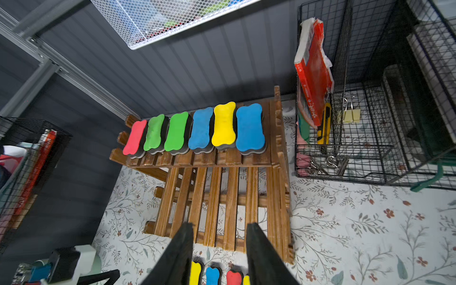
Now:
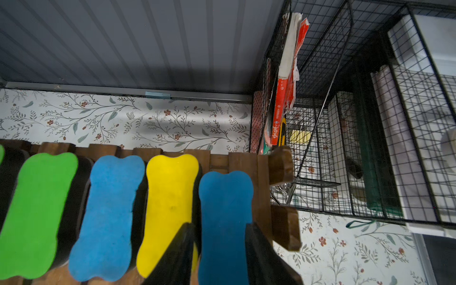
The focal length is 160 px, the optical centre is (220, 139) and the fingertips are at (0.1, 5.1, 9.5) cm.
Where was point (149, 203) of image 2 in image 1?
[215, 121]
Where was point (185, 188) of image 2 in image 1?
[230, 114]
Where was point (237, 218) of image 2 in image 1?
[253, 121]
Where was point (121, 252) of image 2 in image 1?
[206, 138]
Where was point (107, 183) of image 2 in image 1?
[199, 118]
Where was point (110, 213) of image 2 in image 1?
[201, 127]
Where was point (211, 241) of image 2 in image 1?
[242, 130]
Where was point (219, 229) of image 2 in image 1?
[245, 125]
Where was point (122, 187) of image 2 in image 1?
[205, 118]
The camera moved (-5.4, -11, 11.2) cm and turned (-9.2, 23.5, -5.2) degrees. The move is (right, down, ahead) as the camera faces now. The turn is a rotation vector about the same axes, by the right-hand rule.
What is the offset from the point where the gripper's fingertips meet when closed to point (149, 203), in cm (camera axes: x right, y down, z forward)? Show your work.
Match in image 1: (215, 121)
Lens distortion: small
Corrected for the turn = (215, 121) rotated by (9.2, -23.5, 5.2) degrees = (146, 87)
Disparity in y = 87 - 203 = -116 px
Pixels from centre = 87 - 139 = -52 px
Depth = (focal length * move down - pixels from centre * move ahead) / disparity = (160 * (-11) - (-52) * 11.2) / (-116) = (-1760 - (-582.4)) / (-116) = -1177.6 / (-116) = 10.2 cm
Right of the camera ≈ -4.5 cm
Down from the camera ≈ 3.8 cm
From the fingertips = (right, down, depth) - fingertips = (-4.5, 3.8, 10.2) - (0.1, 5.1, 9.5) = (-4.6, -1.3, 0.7) cm
Between the fingers? maybe
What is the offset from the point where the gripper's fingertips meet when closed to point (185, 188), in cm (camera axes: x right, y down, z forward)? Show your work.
Match in image 1: (230, 114)
Lens distortion: small
Corrected for the turn = (230, 114) rotated by (9.2, -23.5, 5.2) degrees = (165, 82)
Disparity in y = 82 - 188 = -106 px
Pixels from centre = 82 - 139 = -57 px
Depth = (focal length * move down - pixels from centre * move ahead) / disparity = (160 * (-11) - (-57) * 11.2) / (-106) = (-1760 - (-638.4)) / (-106) = -1121.6 / (-106) = 10.6 cm
Right of the camera ≈ -2.3 cm
Down from the camera ≈ 3.0 cm
From the fingertips = (right, down, depth) - fingertips = (-2.3, 3.0, 10.6) - (0.1, 5.1, 9.5) = (-2.4, -2.1, 1.1) cm
Between the fingers? no
